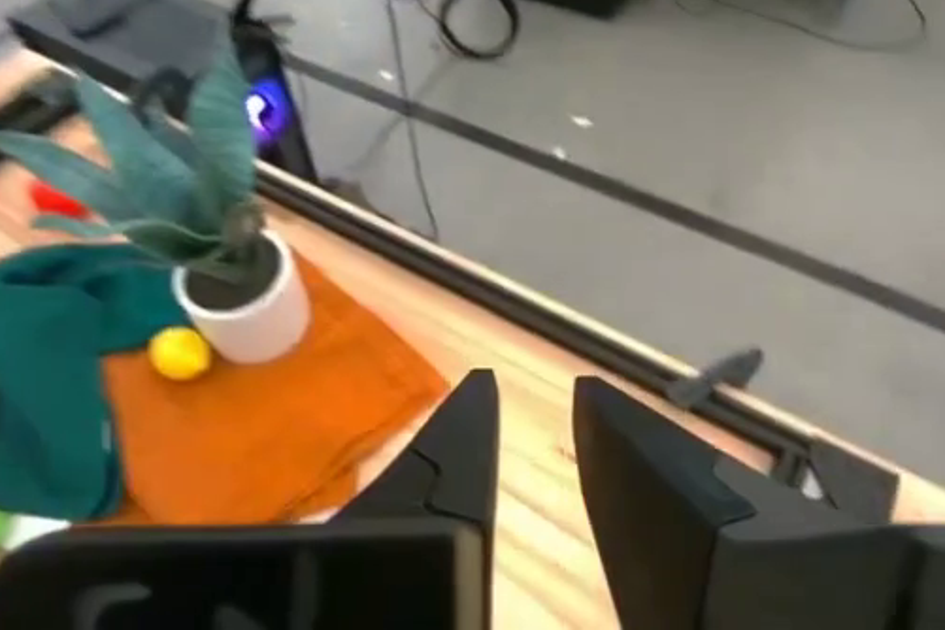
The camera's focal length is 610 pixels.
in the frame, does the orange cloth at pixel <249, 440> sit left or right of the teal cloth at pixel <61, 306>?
right
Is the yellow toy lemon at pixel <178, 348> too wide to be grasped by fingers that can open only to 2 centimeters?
yes
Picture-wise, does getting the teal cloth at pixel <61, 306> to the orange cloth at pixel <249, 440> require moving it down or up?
down
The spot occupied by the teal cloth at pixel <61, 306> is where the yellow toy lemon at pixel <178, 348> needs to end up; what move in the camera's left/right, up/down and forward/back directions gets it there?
left: 12.1 centimeters / up: 3.4 centimeters / forward: 3.3 centimeters
